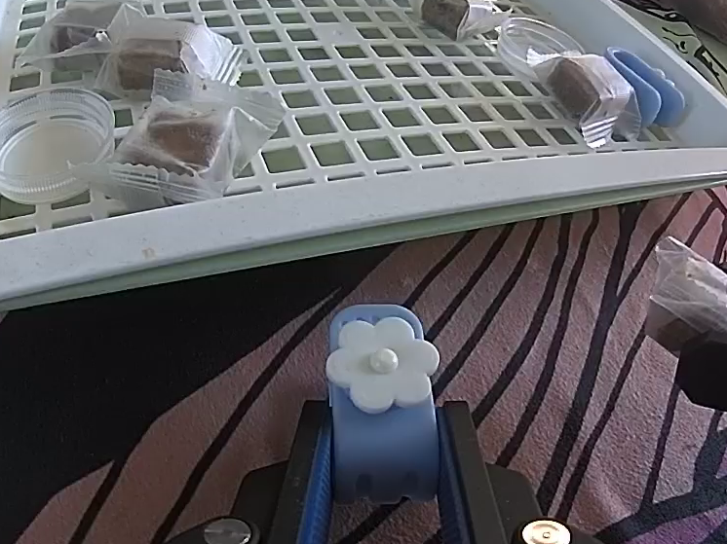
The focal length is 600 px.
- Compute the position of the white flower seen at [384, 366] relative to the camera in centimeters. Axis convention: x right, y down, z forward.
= [0.1, 2.0, 11.7]
